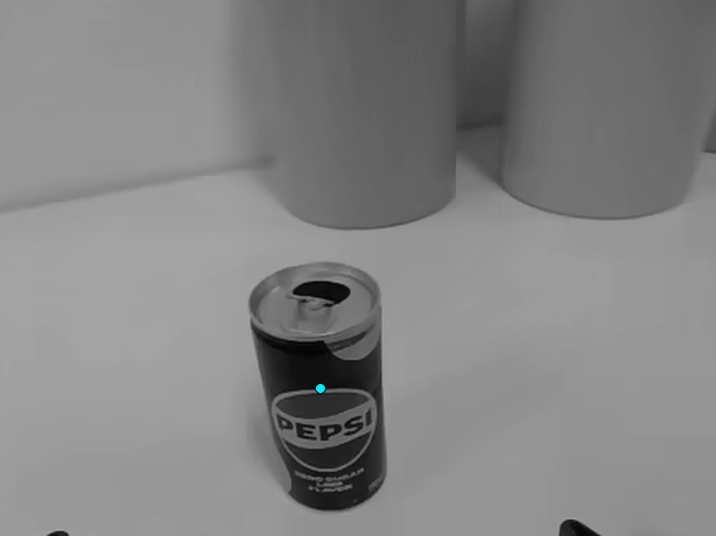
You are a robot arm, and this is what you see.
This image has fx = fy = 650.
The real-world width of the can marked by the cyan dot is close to 4.9 cm.
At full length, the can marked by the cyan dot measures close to 11.2 cm.
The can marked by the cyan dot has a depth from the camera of 25.0 cm.
